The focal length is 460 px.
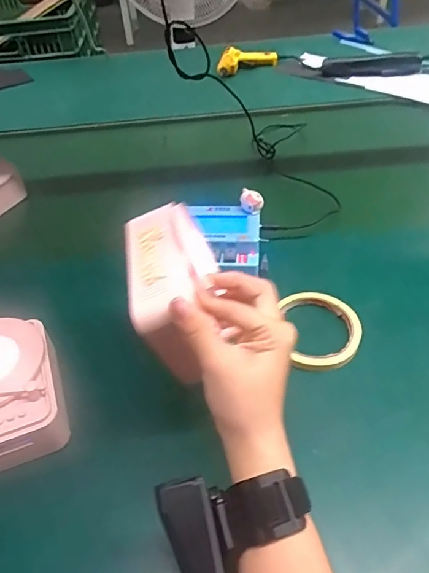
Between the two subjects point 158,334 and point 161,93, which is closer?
point 158,334

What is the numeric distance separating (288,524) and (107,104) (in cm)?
107.8

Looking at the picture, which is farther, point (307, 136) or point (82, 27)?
point (82, 27)

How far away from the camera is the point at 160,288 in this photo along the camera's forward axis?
0.321 meters

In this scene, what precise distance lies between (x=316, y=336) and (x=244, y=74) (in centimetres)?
76.1

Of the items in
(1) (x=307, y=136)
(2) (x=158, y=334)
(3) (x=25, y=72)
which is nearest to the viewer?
(2) (x=158, y=334)

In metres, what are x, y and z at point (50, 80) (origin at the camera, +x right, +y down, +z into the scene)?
(-0.380, -0.477, 1.069)

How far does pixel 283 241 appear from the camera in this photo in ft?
1.877

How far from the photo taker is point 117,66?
109.7 cm

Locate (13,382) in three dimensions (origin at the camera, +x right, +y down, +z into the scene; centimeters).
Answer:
(-16.9, 8.1, 38.5)

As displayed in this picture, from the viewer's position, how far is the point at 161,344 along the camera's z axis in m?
0.357

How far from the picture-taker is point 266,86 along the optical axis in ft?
3.199

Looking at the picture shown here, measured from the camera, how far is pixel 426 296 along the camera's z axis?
493 mm

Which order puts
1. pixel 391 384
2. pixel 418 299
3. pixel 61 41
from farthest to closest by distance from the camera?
pixel 61 41 → pixel 418 299 → pixel 391 384

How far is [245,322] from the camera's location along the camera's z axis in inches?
12.36

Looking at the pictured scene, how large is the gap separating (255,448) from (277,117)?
714mm

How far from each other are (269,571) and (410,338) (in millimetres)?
276

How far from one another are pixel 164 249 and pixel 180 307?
2.46 inches

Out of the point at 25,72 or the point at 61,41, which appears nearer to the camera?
the point at 25,72

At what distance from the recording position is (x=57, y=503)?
374 mm

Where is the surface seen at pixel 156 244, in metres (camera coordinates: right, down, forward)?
(-0.044, -0.032, 0.351)

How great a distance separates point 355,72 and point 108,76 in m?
0.564

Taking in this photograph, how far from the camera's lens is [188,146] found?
92.1 cm
